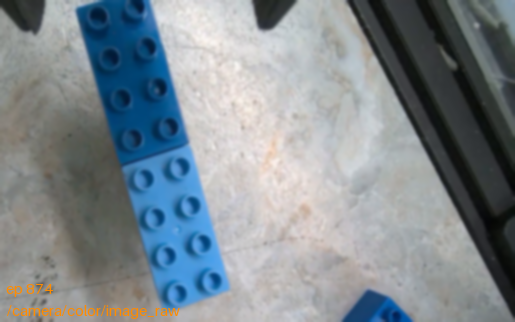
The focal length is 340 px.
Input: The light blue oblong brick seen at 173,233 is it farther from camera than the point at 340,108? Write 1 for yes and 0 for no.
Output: 0
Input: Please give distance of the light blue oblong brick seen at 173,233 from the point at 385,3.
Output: Approx. 22.0 centimetres.
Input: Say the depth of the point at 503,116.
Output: Approx. 30.8 centimetres.
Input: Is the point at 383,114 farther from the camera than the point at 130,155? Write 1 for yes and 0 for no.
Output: 1
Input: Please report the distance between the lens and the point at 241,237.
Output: Approx. 23.6 centimetres.
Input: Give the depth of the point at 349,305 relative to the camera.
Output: Approx. 26.0 centimetres.
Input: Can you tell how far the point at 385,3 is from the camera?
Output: Approx. 28.1 centimetres.
